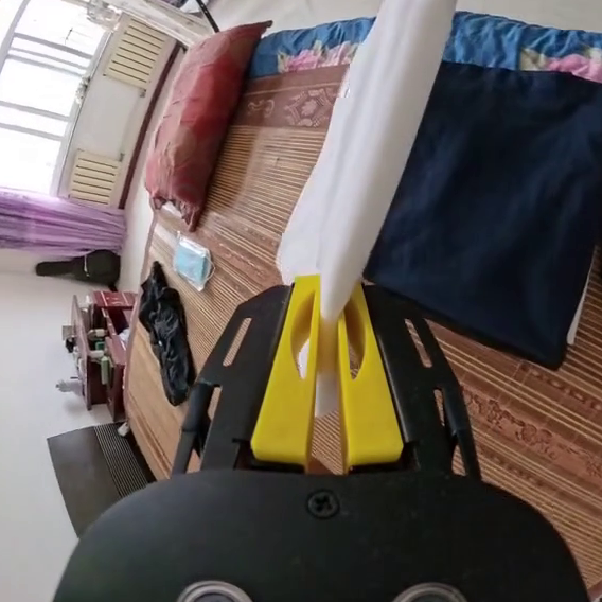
- What depth would a depth sensor at the camera report for the point at column 383, row 453?
a: 6 cm
b: 10 cm
- a
- what depth is the point at column 273, row 507 at
a: 5 cm
b: 2 cm
c: 10 cm
- a
- In this picture, how far from the camera is the point at column 411, row 413?
a: 7 cm
b: 3 cm
- a
- Which sits further from the lens, the point at column 206, row 493 or the point at column 255, row 400?
a: the point at column 206, row 493
b: the point at column 255, row 400
- b
